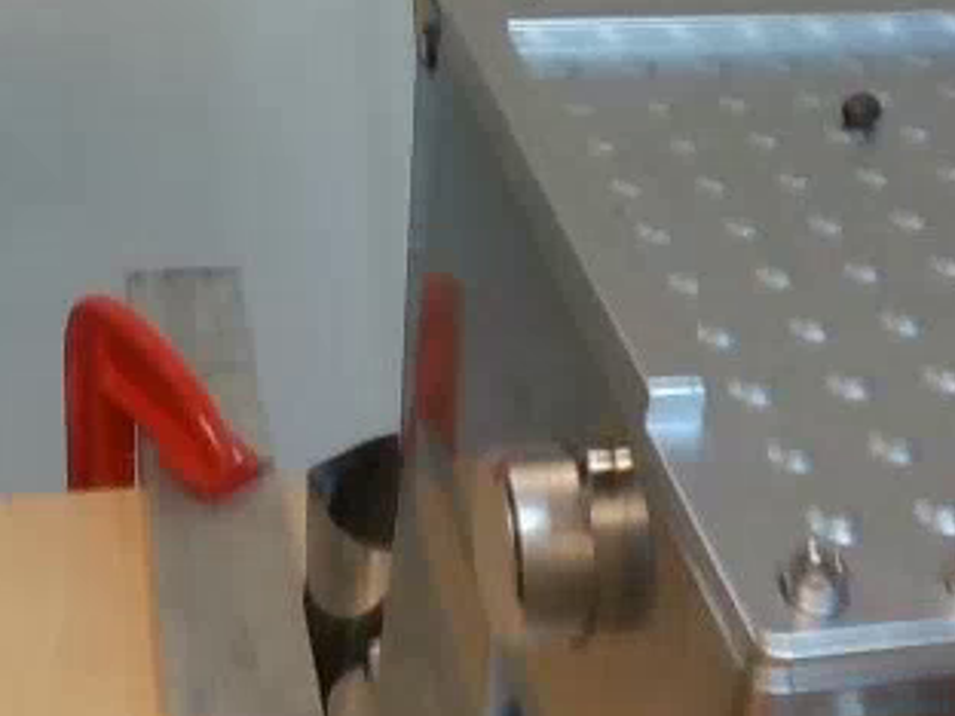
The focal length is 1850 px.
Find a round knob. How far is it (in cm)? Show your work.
Pixel: (558, 518)
Endpoints: (554, 450), (571, 636)
Apparent span = sqrt((571 - 554)**2 + (636 - 450)**2) = 187 px
True span ~ 3.3 cm
Depth = focal length * true span / apparent span = 1850 * 3.3 / 187 = 32.6 cm
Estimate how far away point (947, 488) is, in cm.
28.7
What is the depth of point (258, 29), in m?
0.98
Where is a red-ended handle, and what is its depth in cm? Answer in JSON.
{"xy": [130, 380], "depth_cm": 70.8}
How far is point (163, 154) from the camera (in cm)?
100.2
